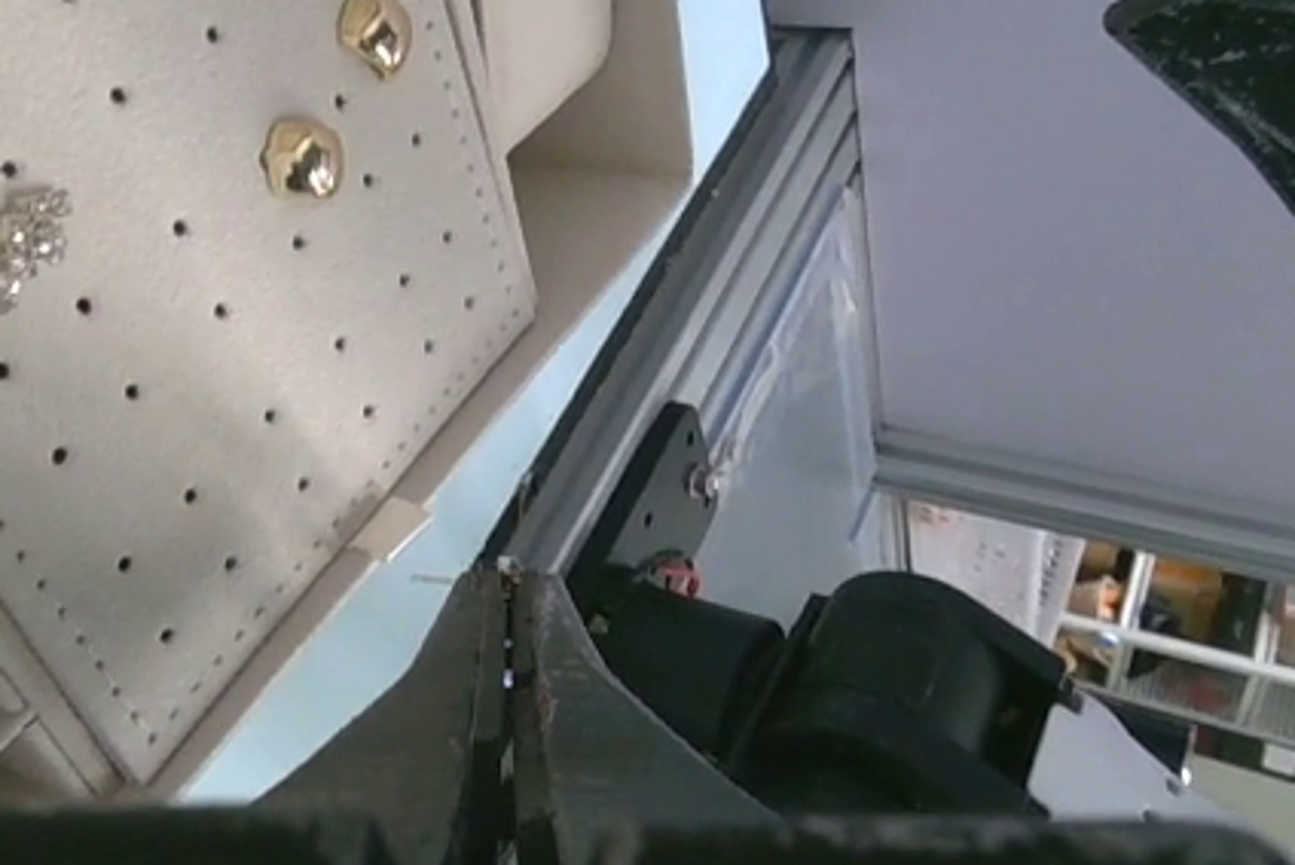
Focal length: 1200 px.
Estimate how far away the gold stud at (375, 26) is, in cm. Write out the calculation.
True size ≈ 1.0 cm
Edge pixels: (346, 0), (405, 54)
Size in pixels = √((405 - 346)² + (54 - 0)²) = 80 px
Depth = focal length · true size / size in pixels = 1200 · 1.0 / 80 = 15.0 cm
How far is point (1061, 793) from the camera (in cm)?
34.0
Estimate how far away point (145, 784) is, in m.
0.15
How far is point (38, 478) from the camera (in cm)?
12.9
